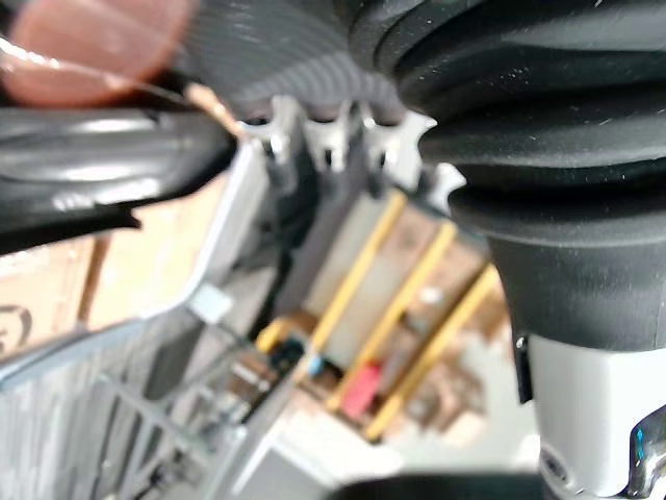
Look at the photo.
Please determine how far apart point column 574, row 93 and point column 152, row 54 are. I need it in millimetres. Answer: 362 millimetres
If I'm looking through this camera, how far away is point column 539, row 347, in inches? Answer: 3.9 inches
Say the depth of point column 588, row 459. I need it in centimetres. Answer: 11.0 centimetres
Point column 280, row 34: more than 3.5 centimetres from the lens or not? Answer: yes
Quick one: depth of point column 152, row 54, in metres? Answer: 0.291 metres
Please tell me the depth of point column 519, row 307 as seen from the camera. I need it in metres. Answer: 0.086 metres
